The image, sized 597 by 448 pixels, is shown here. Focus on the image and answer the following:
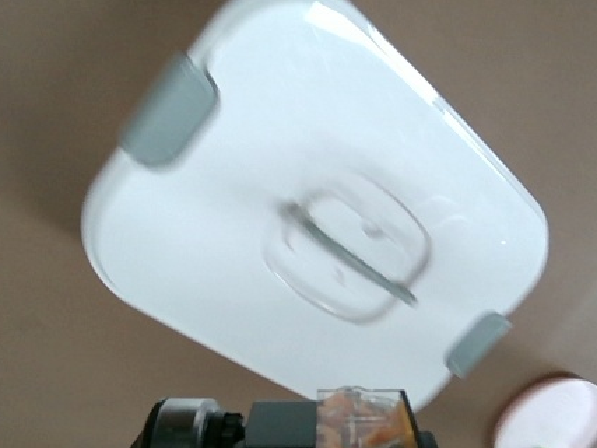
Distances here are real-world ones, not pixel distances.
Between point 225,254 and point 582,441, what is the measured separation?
0.70 metres

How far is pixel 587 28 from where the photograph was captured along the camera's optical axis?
0.54 m

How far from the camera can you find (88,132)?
46.2 cm

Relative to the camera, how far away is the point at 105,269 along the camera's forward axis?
34.7 centimetres

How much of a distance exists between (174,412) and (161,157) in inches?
8.37

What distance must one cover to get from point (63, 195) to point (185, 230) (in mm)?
182

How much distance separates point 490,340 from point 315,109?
0.25 m

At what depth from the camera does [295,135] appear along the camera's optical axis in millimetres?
346

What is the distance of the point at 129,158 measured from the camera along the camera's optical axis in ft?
1.07

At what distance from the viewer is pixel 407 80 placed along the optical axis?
1.154 ft

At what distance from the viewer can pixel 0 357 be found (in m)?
0.51

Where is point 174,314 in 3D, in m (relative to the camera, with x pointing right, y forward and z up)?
(-0.085, 0.371, -0.062)

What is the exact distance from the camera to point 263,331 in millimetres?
393

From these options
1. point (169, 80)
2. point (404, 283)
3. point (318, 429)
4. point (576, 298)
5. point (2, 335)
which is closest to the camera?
point (318, 429)

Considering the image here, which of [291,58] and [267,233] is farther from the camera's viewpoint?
[267,233]

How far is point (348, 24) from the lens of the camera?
12.98 inches

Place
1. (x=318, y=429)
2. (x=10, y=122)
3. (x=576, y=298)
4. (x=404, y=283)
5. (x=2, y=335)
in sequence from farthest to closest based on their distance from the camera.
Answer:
(x=576, y=298) > (x=2, y=335) > (x=10, y=122) > (x=404, y=283) > (x=318, y=429)

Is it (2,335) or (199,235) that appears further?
(2,335)

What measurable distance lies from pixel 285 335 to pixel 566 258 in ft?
1.39

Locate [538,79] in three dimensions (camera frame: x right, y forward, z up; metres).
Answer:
(0.244, 0.550, 0.146)

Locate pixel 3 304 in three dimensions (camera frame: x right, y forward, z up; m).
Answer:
(-0.267, 0.494, -0.073)

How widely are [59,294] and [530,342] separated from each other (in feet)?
1.84

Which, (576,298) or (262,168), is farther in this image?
(576,298)
